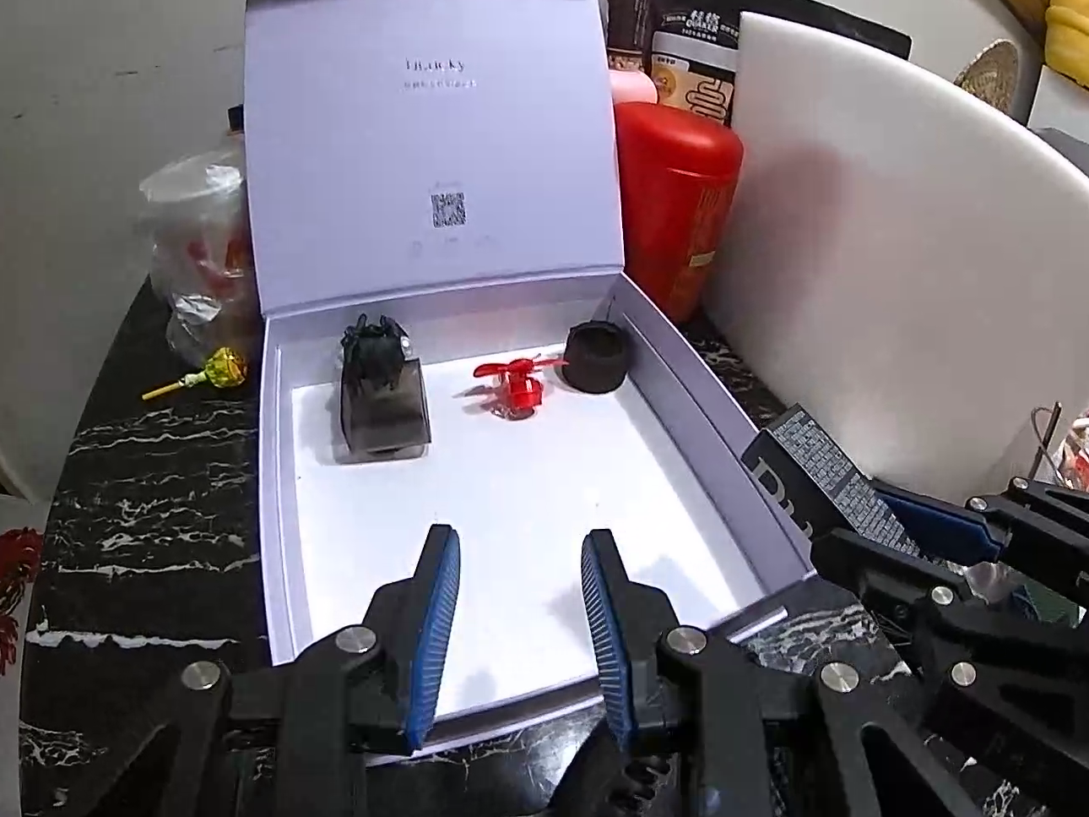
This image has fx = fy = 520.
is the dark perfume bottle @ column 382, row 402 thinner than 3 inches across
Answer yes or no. Yes.
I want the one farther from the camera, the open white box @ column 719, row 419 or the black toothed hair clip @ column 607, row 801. open white box
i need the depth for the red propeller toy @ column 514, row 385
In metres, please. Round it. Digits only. 0.29
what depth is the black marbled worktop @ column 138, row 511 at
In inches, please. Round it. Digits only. 9
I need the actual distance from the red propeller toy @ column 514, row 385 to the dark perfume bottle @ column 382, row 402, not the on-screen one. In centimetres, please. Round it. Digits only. 8
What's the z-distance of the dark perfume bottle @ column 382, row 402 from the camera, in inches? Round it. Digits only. 10
